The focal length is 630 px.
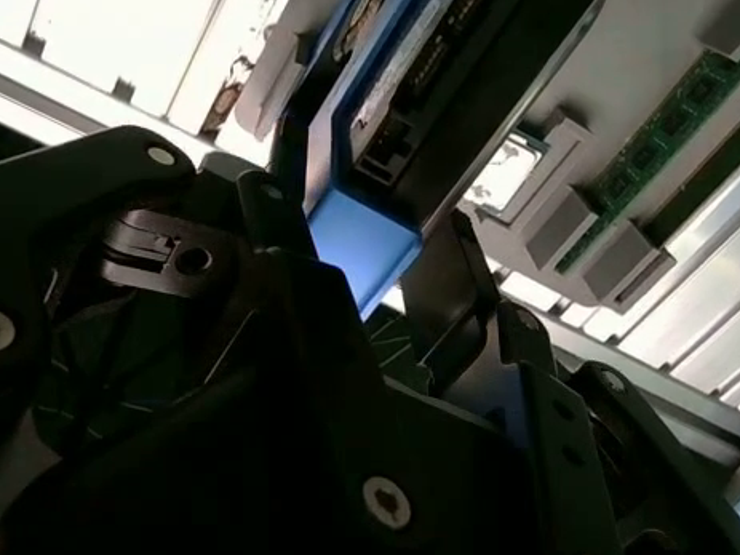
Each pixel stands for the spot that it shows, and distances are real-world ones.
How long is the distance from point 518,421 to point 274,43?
0.20 m

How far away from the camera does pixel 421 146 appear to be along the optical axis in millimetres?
116

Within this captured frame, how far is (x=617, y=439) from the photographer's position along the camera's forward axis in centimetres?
11.3

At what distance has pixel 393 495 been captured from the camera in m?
0.07

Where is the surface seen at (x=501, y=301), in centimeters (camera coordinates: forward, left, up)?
(13.0, -2.6, -0.5)

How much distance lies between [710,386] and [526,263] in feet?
0.50

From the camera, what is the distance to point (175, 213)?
4.08 inches

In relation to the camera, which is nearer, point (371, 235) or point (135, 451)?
point (135, 451)

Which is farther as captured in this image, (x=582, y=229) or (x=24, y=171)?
(x=582, y=229)

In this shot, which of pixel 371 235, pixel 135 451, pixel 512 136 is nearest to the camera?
pixel 135 451

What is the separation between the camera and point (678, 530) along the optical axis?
0.324 ft

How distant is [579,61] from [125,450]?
9.68 inches

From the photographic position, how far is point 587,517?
0.08m

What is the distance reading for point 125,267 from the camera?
98mm

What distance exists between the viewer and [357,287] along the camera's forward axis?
12.6 cm

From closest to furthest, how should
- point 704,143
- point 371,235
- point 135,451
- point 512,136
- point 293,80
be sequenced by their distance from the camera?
point 135,451 → point 371,235 → point 293,80 → point 512,136 → point 704,143

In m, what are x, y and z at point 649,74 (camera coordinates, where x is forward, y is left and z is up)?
(0.264, -0.115, 0.084)

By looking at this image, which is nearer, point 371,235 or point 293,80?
point 371,235

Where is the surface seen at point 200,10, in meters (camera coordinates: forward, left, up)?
(0.243, 0.068, 0.107)

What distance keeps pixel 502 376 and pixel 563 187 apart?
0.657 ft

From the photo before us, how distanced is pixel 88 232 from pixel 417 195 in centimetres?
6.1

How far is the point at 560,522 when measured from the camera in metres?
0.08

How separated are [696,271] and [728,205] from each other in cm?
3.7
